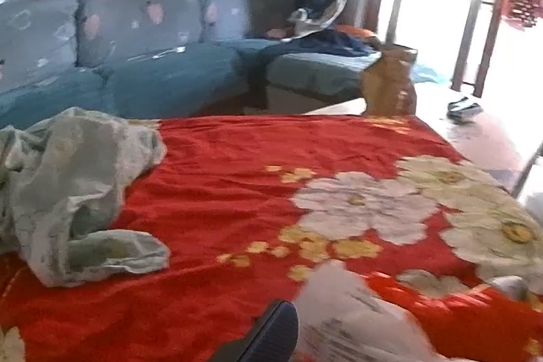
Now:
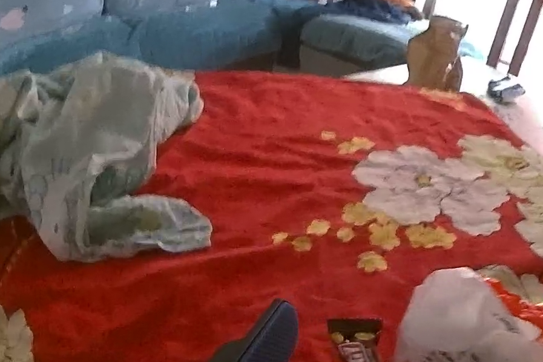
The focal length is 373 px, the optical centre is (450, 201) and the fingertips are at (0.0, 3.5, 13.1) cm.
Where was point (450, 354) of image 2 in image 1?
[318, 329]
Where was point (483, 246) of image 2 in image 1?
[406, 253]
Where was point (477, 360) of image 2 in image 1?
[346, 336]
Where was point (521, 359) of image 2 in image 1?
[388, 336]
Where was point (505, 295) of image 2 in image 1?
[396, 288]
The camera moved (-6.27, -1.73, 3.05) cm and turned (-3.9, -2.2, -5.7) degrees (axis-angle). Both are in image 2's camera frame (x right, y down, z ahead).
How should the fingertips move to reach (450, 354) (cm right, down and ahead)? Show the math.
Same point in image 1: (318, 329)
Lens distortion: too large to triangulate
Depth by eye ~ 14.1 cm
Right of the camera ~ 0.0 cm
Down from the camera ~ 6.2 cm
Offset = (right, down, depth) - fingertips = (0.0, 6.2, 14.1) - (0.0, 3.5, 13.1) = (0.0, 2.7, 1.0) cm
Between the fingers? no
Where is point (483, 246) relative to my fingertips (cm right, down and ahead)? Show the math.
Same point in image 1: (406, 253)
Lens distortion: small
Without the rotation = (406, 253) rotated by (3.9, 2.2, 5.7) degrees = (417, 223)
Parallax in x = 417 - 483 = -66 px
Pixels from centre = 417 - 450 = -33 px
Depth = (focal length * move right - pixels from centre * move ahead) / parallax = (373 * (-6.27) - (-33) * 3.05) / (-66) = (-2338.71 - (-100.65)) / (-66) = -2238.06 / (-66) = 33.9 cm
Right of the camera = (x - centre x) * depth / focal length = (483 - 450) * 33.9 / 373 = 3.0 cm
Down from the camera = (y - centre y) * depth / focal length = (246 - 201) * 33.9 / 373 = 4.1 cm
Offset = (right, down, depth) - fingertips = (3.0, 4.1, 33.9) - (0.0, 3.5, 13.1) = (3.0, 0.6, 20.8) cm
Between the fingers? no
